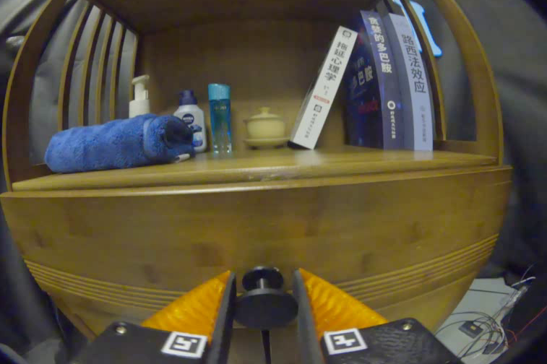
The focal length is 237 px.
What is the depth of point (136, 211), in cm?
13.7
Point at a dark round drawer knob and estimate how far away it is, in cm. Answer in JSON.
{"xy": [266, 303], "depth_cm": 10.7}
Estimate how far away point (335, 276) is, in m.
0.152
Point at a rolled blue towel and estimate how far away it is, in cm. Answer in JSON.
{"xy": [116, 145], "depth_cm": 20.1}
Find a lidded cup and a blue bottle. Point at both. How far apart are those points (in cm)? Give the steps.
Lidded cup: pixel (267, 125), depth: about 39.0 cm
Blue bottle: pixel (219, 117), depth: about 40.9 cm
Difference across the image: about 8.9 cm
Depth difference = 40.9 - 39.0 = 1.9 cm
Total distance = sqrt(difference across the image^2 + depth difference^2) = sqrt(8.9^2 + 1.9^2) = 9.1 cm
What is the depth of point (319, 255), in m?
0.147
